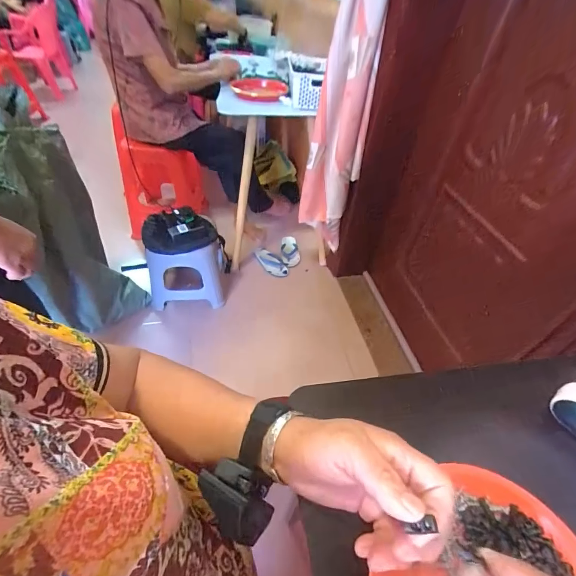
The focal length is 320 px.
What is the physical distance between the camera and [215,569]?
11.27 inches

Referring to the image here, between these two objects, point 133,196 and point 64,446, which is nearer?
point 64,446

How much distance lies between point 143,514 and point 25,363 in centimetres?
12.1

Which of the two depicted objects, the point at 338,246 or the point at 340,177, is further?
the point at 338,246

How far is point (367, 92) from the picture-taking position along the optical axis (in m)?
1.085

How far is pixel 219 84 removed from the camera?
125.2 centimetres

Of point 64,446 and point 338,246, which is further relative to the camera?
point 338,246

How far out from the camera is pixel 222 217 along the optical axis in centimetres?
187.0

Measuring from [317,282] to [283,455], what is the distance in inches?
54.03

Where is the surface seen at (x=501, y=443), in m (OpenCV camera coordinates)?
(0.286, 0.209, 0.434)

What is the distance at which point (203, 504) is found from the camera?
0.326 meters

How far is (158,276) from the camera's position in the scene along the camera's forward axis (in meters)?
1.315

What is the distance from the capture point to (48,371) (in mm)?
221

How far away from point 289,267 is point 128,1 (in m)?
1.152

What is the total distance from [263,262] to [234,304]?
0.853 feet

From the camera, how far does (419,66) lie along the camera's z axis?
3.255ft

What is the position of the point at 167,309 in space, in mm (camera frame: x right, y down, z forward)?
(-539, 95, 1452)

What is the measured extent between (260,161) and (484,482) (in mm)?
2211

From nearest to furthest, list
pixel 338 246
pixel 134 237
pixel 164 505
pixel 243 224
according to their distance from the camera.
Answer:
pixel 164 505 → pixel 338 246 → pixel 134 237 → pixel 243 224

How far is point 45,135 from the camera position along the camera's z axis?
0.862 m

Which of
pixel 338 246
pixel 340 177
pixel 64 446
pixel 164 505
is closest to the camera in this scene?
pixel 64 446

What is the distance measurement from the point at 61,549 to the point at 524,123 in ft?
3.413

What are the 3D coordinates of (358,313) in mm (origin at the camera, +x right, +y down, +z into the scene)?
(332, 118, 1519)
